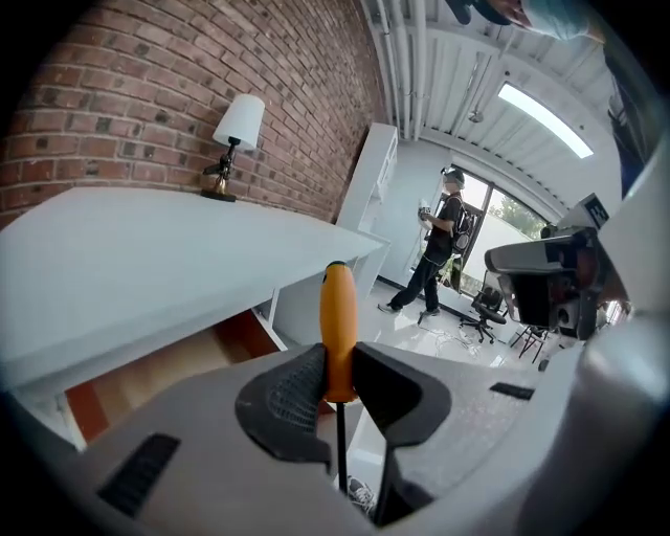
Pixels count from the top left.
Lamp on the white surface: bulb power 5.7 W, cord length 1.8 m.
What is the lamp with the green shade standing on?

The lamp's shade is white, not green, and it stands on the white surface by the wall.

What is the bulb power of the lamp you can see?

5.7 W

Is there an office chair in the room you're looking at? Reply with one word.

Yes

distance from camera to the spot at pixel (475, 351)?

1.46 m

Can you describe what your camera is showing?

My gripper is holding a screwdriver beside a white surface with an open drawer under it, in a bright room with a lamp against a brick wall and a person standing in the background.

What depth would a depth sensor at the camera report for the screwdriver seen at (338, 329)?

0.10 m

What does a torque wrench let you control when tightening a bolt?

How much torque is applied

